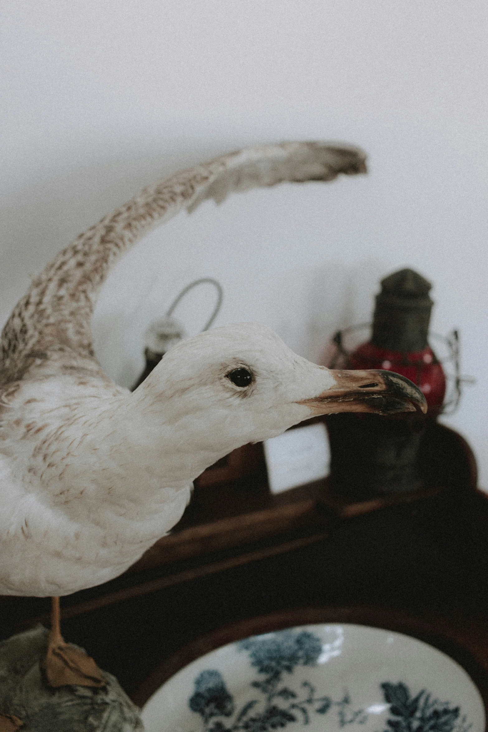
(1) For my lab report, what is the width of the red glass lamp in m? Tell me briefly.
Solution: About 0.122m.
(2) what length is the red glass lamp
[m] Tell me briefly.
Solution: around 0.229m
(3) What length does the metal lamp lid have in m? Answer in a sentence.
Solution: I make the metal lamp lid about 0.080m.
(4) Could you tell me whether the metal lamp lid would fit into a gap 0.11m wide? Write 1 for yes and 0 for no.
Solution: 1
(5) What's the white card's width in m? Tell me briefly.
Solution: The white card: about 0.076m.
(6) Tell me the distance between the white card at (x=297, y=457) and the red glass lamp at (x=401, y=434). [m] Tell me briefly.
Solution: 0.106m
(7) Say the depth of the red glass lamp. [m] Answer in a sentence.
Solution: The camera is 0.794m from the red glass lamp.
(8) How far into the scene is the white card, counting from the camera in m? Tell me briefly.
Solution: Roughly 0.822m.
